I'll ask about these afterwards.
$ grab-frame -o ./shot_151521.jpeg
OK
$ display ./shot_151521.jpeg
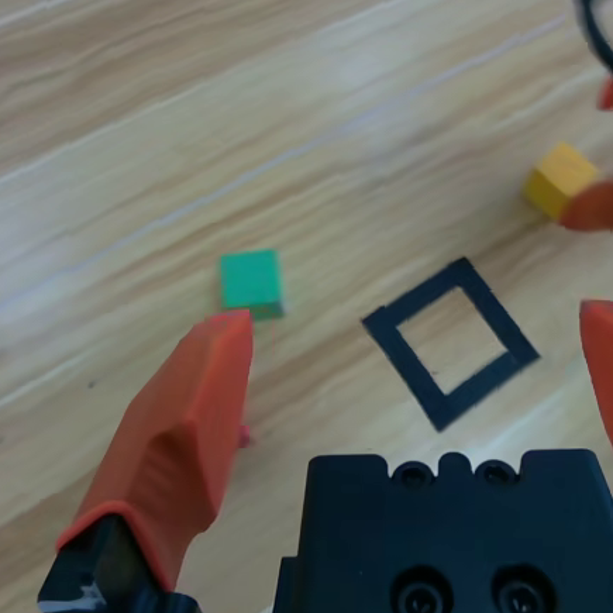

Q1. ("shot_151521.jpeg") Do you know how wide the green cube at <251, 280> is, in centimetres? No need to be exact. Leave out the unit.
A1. 4

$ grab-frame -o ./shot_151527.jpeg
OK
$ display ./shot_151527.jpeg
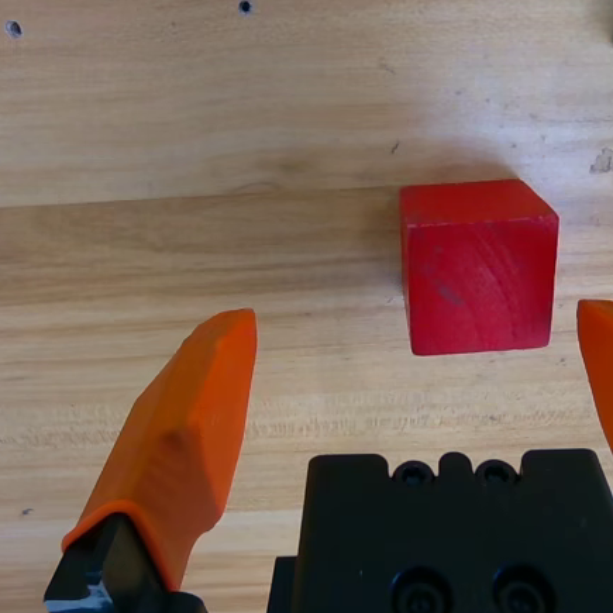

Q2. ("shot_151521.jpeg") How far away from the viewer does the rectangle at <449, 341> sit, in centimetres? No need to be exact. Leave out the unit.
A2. 43

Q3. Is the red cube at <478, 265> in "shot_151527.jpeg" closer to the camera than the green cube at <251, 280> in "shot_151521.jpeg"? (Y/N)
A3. Y

